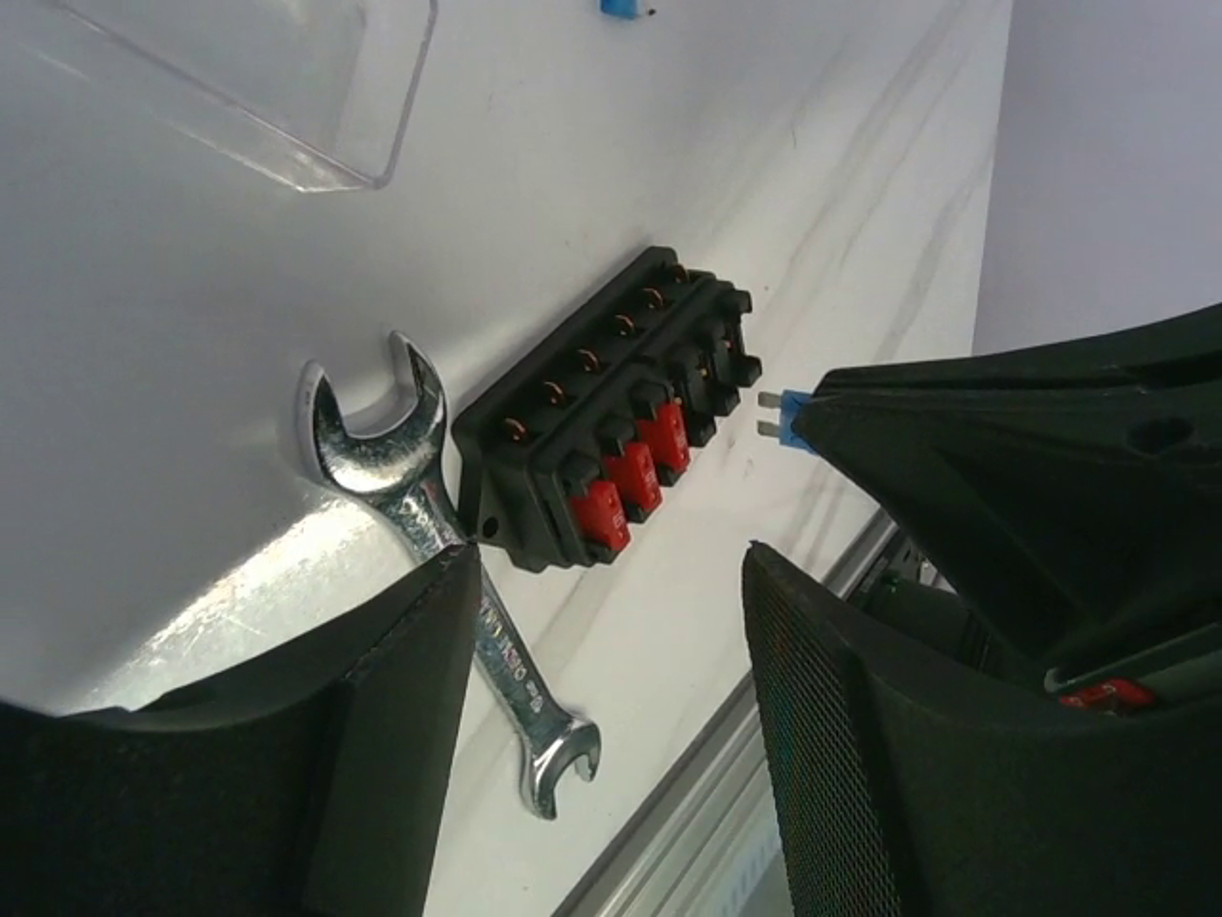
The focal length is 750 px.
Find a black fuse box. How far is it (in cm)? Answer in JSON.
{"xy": [575, 444], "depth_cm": 17.8}
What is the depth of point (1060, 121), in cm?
54.1
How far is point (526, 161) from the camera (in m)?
0.183
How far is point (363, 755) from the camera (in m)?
0.082
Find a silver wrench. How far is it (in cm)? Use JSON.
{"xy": [388, 467], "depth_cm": 16.2}
